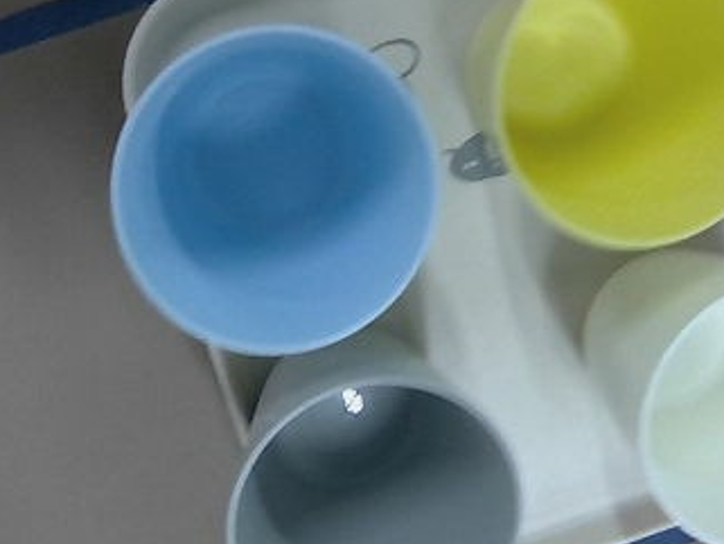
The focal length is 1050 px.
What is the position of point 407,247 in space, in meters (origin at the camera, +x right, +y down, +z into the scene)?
(0.011, -0.006, 0.251)

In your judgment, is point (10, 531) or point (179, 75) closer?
point (179, 75)

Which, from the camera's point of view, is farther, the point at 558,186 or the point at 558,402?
the point at 558,402

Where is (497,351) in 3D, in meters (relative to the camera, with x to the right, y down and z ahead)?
(0.044, 0.026, 0.344)

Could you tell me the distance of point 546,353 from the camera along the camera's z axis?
1.135 ft

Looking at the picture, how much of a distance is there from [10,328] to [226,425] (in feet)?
0.242

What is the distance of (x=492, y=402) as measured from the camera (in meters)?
0.348

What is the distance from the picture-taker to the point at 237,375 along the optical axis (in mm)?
333

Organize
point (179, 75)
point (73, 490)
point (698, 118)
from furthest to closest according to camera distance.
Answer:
point (73, 490) > point (698, 118) > point (179, 75)

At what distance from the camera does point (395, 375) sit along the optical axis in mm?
282

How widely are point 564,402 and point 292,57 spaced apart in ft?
0.528

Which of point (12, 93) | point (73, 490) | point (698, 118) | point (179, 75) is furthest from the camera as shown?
point (73, 490)

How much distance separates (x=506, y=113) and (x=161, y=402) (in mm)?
142

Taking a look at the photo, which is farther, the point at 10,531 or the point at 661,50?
the point at 10,531

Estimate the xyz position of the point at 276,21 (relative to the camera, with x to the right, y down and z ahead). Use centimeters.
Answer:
(-2.6, -7.5, 31.0)

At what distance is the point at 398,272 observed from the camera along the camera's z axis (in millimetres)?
251

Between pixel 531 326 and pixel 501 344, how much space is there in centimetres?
1.1

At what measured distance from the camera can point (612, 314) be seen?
0.314 metres

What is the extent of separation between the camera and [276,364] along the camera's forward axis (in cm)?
33.4

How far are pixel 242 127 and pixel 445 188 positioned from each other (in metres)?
0.066

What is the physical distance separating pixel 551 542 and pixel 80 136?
206 mm

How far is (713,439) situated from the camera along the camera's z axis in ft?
1.030

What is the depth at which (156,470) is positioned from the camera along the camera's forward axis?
1.121 feet
